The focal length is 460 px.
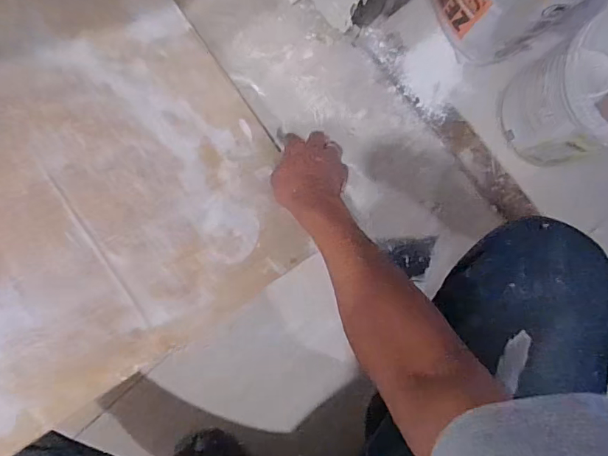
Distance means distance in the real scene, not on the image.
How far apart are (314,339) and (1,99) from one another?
469 mm

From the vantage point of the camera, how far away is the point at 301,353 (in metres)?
0.68

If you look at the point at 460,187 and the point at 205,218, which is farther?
the point at 460,187

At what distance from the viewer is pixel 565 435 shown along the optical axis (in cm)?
24.9

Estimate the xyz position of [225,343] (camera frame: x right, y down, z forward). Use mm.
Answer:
(-114, 172, 687)

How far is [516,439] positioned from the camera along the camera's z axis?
0.824ft

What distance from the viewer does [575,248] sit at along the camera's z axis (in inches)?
16.08

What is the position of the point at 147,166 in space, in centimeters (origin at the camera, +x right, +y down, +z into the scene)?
(-17.5, -6.9, 54.1)

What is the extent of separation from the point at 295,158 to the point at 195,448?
423 millimetres

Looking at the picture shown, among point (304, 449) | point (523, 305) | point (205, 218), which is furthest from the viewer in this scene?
point (304, 449)

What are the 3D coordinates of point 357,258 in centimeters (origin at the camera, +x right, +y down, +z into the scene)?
(5.2, 3.0, 43.2)

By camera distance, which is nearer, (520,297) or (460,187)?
(520,297)

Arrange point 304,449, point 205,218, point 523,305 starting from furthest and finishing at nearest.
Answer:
1. point 304,449
2. point 205,218
3. point 523,305

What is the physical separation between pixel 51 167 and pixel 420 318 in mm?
383

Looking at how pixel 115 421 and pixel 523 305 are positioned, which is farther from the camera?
pixel 115 421

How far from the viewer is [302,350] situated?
678 mm

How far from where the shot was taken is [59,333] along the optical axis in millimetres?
412

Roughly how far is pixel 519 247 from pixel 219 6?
0.54 m

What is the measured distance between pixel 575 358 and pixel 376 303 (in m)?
0.18

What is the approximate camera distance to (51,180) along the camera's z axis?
0.47m

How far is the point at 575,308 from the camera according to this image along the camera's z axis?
15.46 inches

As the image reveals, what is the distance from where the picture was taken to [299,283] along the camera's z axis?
2.264 feet

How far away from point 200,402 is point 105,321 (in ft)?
0.93
